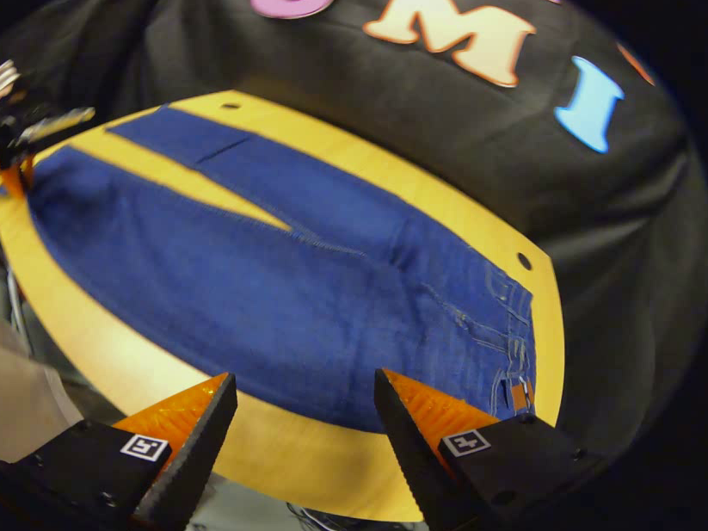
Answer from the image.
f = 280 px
**Question:** Find the distance between the waist at column 512, row 347 and the camera.
**Answer:** Approx. 34.6 centimeters

**Question:** Is the yellow wooden table at column 288, row 458 more than 7.9 centimeters from where the picture was taken? Answer yes or no.
**Answer:** Yes

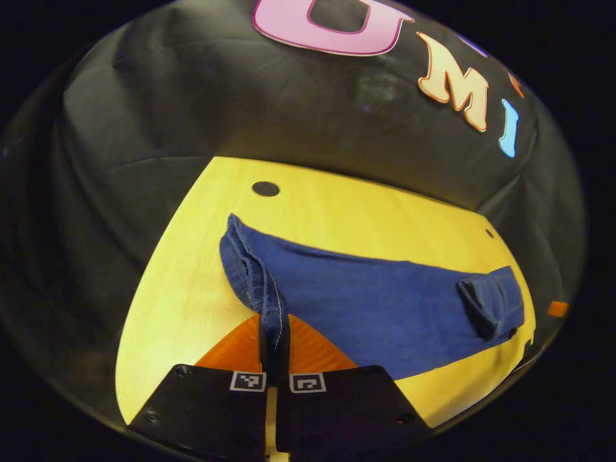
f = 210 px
**Question:** Find the distance between the jeans at column 369, row 301 and the camera.
**Answer:** Approx. 22.7 centimeters

**Question:** Is pixel column 355, row 346 more than 30 centimeters from where the picture was taken? Answer yes or no.
**Answer:** No

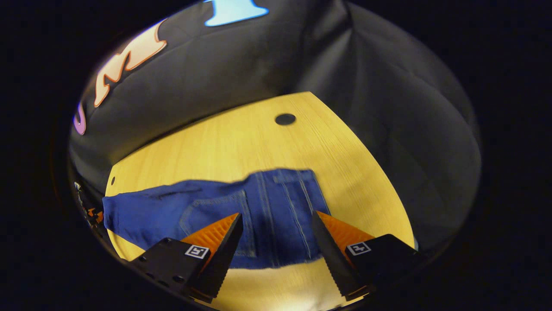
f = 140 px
**Question:** Find the distance between the yellow wooden table at column 241, row 138 and the camera.
**Answer:** Approx. 31.4 centimeters

**Question:** Is pixel column 300, row 243 more than 8 centimeters from where the picture was taken? Answer yes or no.
**Answer:** Yes

